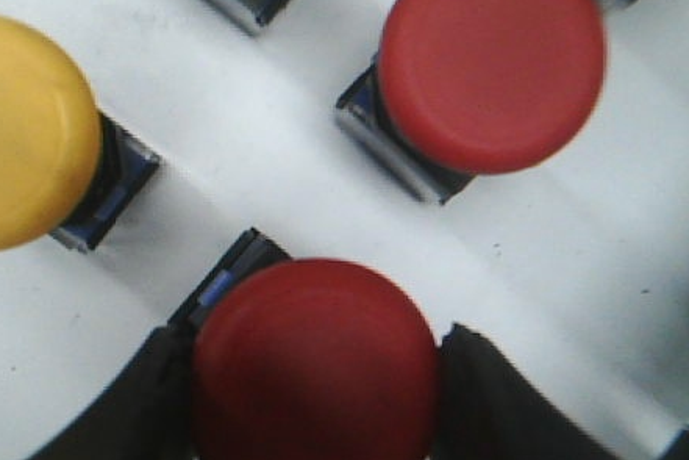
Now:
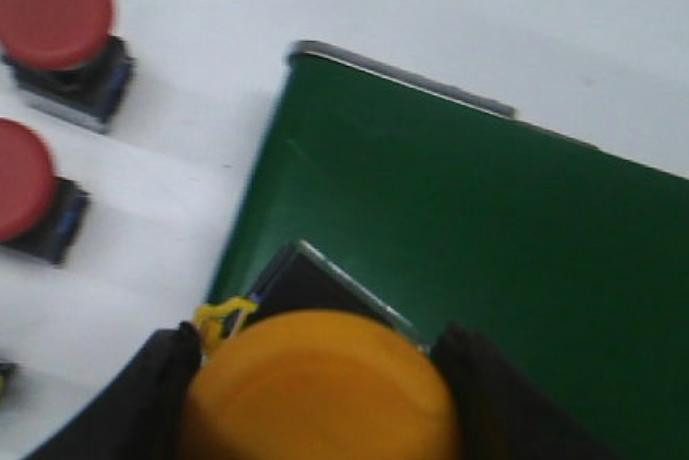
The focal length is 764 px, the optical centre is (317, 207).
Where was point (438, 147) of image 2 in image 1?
out of view
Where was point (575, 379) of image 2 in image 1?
out of view
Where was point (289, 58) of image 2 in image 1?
out of view
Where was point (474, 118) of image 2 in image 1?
out of view
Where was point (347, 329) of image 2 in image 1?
moved
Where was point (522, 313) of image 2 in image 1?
out of view
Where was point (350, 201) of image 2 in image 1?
out of view
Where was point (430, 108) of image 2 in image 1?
out of view
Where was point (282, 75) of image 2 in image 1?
out of view
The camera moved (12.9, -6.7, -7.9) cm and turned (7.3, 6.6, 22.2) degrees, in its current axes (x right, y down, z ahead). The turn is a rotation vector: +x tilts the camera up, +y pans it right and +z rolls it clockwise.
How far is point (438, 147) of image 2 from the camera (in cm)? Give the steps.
In image 1: out of view, so can't triangulate
Estimated depth ≈ 25.7 cm
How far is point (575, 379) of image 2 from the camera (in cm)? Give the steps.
In image 1: out of view, so can't triangulate
Estimated depth ≈ 24.9 cm
